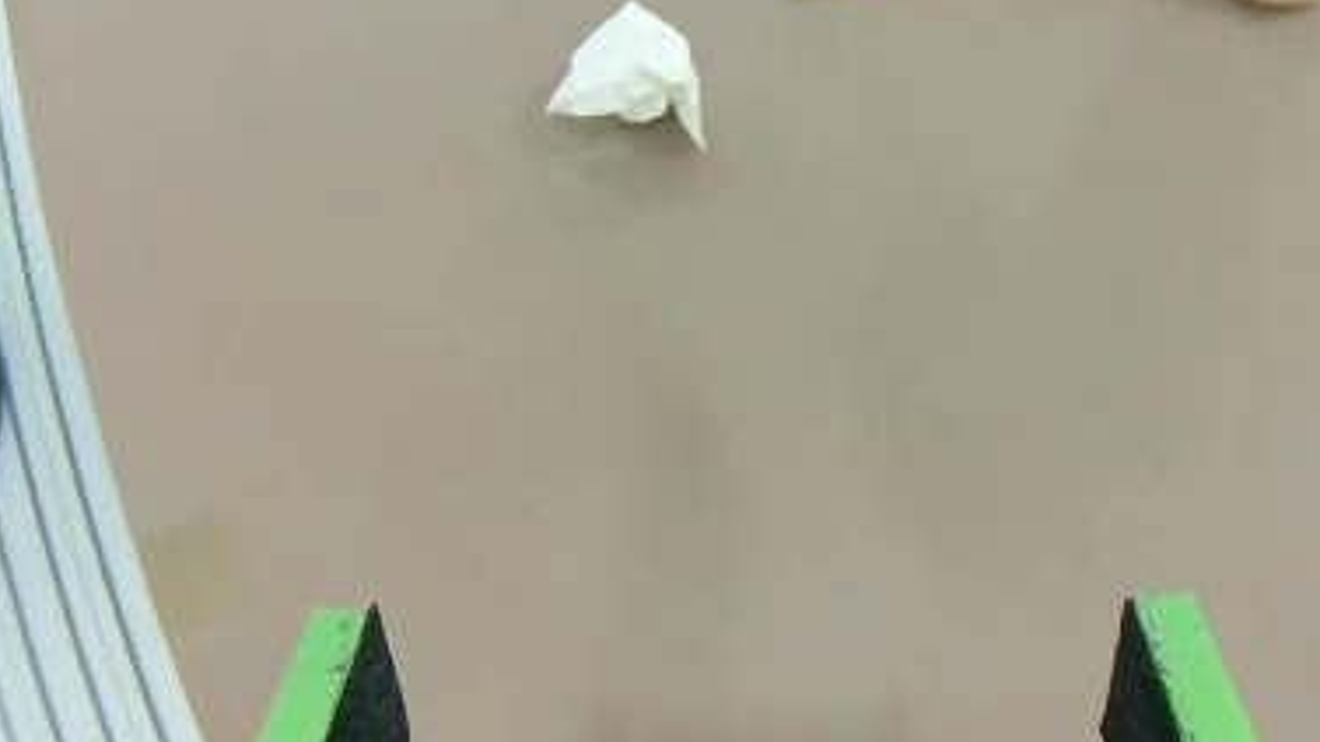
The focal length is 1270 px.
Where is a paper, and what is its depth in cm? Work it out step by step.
Location: (628, 71)
Endpoints: (628, 119), (650, 13)
Size in pixels = √((650 - 628)² + (119 - 13)²) = 108 px
Actual size ≈ 4.5 cm
Distance from the camera = focal length × actual size / size in pixels = 1270 × 4.5 / 108 = 52.9 cm
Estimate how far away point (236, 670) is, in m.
0.445
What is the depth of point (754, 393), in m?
0.498
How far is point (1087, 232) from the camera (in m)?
0.532
